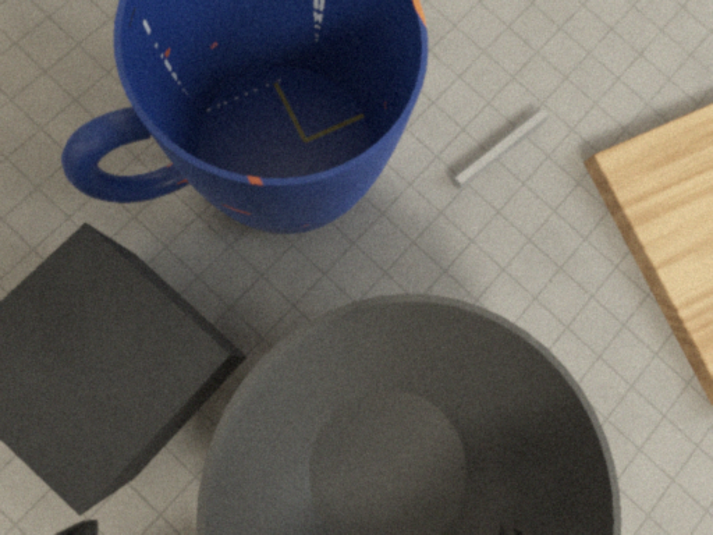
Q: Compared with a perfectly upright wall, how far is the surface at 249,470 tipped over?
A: roughly 34°
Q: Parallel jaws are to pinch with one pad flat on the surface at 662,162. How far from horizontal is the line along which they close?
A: roughly 90°
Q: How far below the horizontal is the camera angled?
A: roughly 79°
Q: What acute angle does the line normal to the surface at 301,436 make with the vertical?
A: roughly 39°
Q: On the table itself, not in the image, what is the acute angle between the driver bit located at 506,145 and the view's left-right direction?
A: roughly 39°
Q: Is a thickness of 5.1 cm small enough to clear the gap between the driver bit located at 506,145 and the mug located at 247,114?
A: no
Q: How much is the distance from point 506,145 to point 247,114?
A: roughly 11.2 cm
